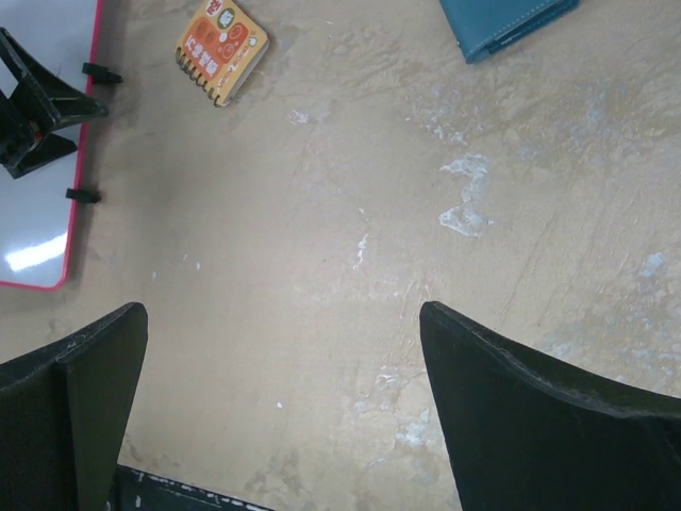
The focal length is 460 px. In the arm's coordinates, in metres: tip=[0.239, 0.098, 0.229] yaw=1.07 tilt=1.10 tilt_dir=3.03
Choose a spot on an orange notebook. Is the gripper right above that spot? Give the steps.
Orange notebook: at (223, 43)
Spot straight below the gripper: (468, 303)
Error right in the picture ≈ -0.218 m
Error up in the picture ≈ 0.253 m
Picture right, in the arm's axes = (cos(yaw), sin(yaw)) = (cos(1.07), sin(1.07)) = (0.480, 0.877)
Picture up, in the arm's axes = (-sin(yaw), cos(yaw)) = (-0.877, 0.480)
Move = error right × picture right + error up × picture up = -0.218 × (0.480, 0.877) + 0.253 × (-0.877, 0.480) = (-0.327, -0.070) m
New position = tip + move = (0.239, 0.098) + (-0.327, -0.070) = (-0.088, 0.028) m
Distance to move = √((-0.327)² + (-0.070)²) = 0.334 m
Lined up (within 0.02 m)? 0.334 ≥ 0.02, so no
